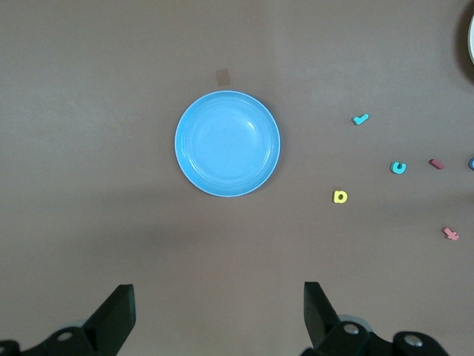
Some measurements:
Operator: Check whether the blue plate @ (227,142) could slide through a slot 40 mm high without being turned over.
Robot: yep
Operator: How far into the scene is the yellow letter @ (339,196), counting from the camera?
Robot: about 571 mm
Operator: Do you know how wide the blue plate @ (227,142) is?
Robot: about 197 mm
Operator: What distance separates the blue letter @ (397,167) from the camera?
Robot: about 559 mm
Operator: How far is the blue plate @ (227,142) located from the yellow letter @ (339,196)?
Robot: about 246 mm
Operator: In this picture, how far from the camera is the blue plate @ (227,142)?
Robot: about 555 mm
